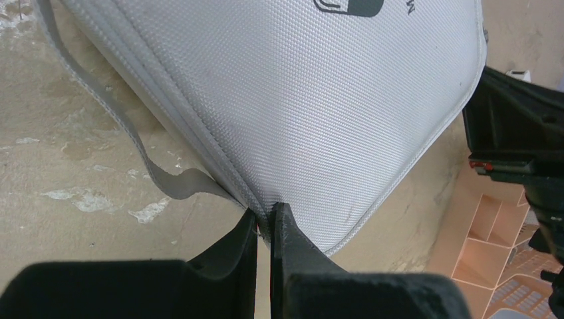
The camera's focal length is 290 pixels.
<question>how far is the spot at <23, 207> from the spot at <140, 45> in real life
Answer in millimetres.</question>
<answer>Around 142 mm, point to point.</answer>
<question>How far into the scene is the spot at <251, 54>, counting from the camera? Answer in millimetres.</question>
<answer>Depth: 119 mm.</answer>
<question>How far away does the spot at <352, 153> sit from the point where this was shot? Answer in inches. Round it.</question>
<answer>I'd say 7 in.</answer>
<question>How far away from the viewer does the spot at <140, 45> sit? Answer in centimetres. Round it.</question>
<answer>10 cm from the camera.</answer>
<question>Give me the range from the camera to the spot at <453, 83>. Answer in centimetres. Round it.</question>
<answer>I'd say 21 cm.</answer>
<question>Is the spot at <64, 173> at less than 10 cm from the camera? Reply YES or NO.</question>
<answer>NO</answer>
